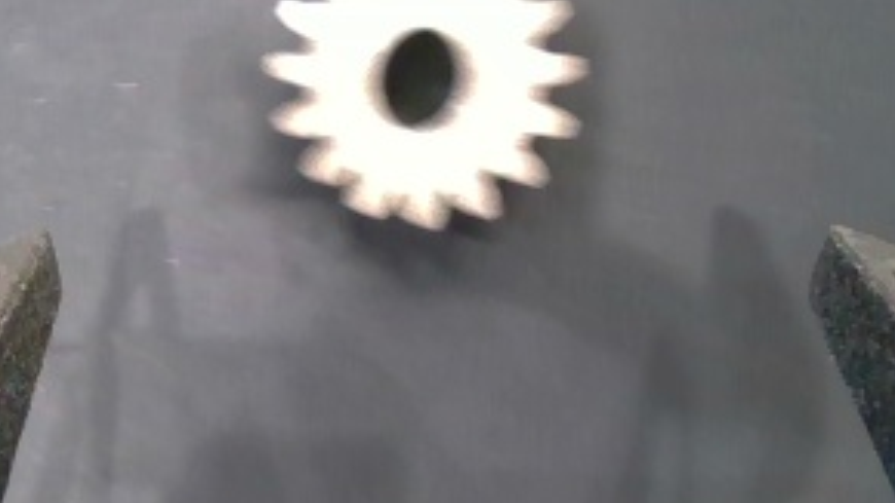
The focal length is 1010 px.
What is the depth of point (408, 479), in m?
0.185
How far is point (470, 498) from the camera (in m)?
0.185
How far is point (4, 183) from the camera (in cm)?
17.8
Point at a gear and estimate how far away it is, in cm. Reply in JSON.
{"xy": [430, 29], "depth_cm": 14.7}
